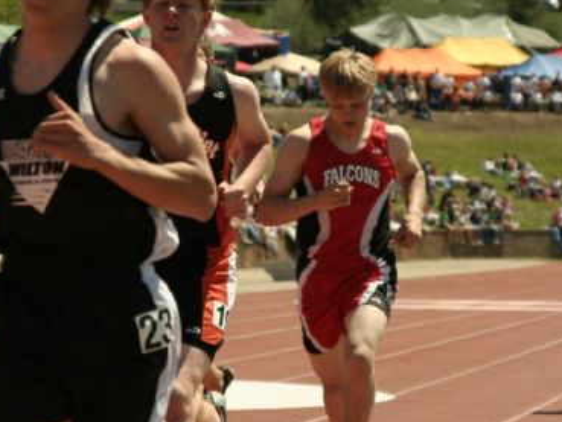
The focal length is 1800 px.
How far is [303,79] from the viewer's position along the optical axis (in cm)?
6525

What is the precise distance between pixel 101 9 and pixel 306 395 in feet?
33.3

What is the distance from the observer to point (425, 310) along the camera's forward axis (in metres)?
28.2

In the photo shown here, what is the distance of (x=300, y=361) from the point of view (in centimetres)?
1825

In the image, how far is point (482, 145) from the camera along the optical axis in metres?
63.8

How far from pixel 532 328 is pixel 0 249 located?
20.2 m

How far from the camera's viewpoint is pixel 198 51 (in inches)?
289

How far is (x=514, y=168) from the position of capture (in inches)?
2376

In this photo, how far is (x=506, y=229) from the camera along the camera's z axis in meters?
54.1

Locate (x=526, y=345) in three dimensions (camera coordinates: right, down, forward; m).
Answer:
(2.93, 1.60, 21.40)

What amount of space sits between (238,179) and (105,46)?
2.71 meters

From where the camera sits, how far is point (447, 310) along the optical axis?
28.4 meters

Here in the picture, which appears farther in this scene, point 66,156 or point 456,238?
point 456,238

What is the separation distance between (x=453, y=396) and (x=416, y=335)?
7471 millimetres

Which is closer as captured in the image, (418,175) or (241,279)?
(418,175)

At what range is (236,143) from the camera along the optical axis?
7413 millimetres

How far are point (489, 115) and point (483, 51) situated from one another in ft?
12.4

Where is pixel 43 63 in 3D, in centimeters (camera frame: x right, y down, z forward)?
(-61, -38, 462)

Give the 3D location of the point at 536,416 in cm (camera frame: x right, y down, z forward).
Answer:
(194, 156, 1358)

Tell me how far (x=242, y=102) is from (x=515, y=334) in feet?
53.4

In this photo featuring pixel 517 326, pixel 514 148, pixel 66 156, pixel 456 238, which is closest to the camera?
pixel 66 156

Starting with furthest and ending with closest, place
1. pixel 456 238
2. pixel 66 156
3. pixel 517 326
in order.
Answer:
1. pixel 456 238
2. pixel 517 326
3. pixel 66 156

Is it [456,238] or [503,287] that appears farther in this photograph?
[456,238]
